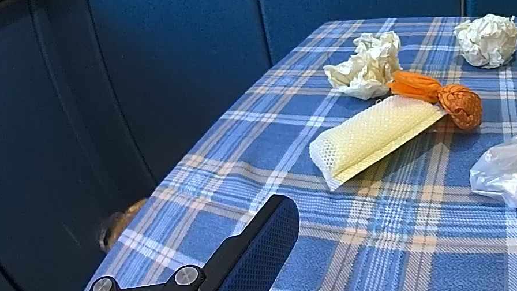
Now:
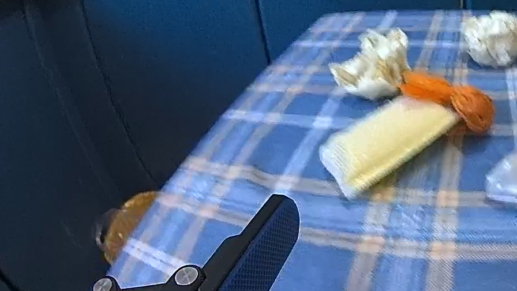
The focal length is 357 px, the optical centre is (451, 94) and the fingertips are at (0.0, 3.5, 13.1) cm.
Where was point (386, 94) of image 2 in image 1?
[378, 94]
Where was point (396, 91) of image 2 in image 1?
[388, 91]
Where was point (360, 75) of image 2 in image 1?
[353, 76]
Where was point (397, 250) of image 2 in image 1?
[379, 243]
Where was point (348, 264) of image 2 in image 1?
[329, 254]
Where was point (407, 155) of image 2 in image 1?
[393, 150]
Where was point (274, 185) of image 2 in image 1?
[266, 180]
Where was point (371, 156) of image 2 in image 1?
[358, 151]
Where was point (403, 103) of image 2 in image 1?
[392, 101]
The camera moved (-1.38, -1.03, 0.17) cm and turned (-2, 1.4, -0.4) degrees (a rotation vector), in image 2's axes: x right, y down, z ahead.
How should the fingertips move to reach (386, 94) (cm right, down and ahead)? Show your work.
In image 1: (378, 94)
Lens distortion: small
Without the rotation = (378, 94) rotated by (2, -1.4, 0.4) degrees = (369, 81)
Shift in x = 369 - 386 = -17 px
Pixels from centre = 369 - 451 = -82 px
Depth = (focal length × move right - pixels from centre × move ahead) / shift = (357 × (-1.38) - (-82) × 0.17) / (-17) = (-492.66 - (-13.94)) / (-17) = -478.72 / (-17) = 28.2 cm
Right of the camera = (x - centre x) × depth / focal length = (386 - 451) × 28.2 / 357 = -5.1 cm
Down from the camera = (y - centre y) × depth / focal length = (94 - 94) × 28.2 / 357 = 0.0 cm
From the fingertips = (right, down, depth) - fingertips = (-5.1, 0.0, 28.2) - (0.0, 3.5, 13.1) = (-5.1, -3.5, 15.1) cm
Between the fingers? no
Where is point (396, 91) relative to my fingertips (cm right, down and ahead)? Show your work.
In image 1: (388, 91)
Lens distortion: small
Without the rotation = (388, 91) rotated by (2, -1.4, 0.4) degrees = (379, 78)
Shift in x = 379 - 396 = -17 px
Pixels from centre = 379 - 451 = -72 px
Depth = (focal length × move right - pixels from centre × move ahead) / shift = (357 × (-1.38) - (-72) × 0.17) / (-17) = (-492.66 - (-12.24)) / (-17) = -480.42 / (-17) = 28.3 cm
Right of the camera = (x - centre x) × depth / focal length = (396 - 451) × 28.3 / 357 = -4.4 cm
Down from the camera = (y - centre y) × depth / focal length = (91 - 94) × 28.3 / 357 = -0.2 cm
From the fingertips = (right, down, depth) - fingertips = (-4.4, -0.2, 28.3) - (0.0, 3.5, 13.1) = (-4.4, -3.7, 15.2) cm
Between the fingers? no
